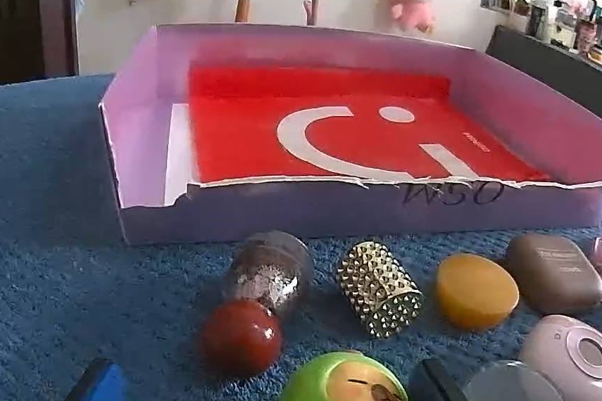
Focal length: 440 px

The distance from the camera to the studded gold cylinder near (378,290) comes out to 151 millimeters.
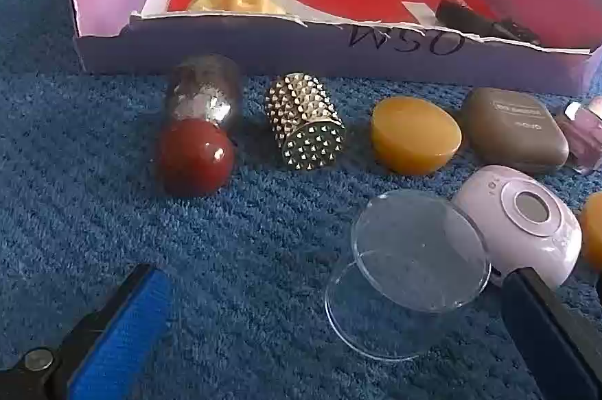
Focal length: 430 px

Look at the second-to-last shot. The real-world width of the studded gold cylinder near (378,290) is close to 24 millimeters.
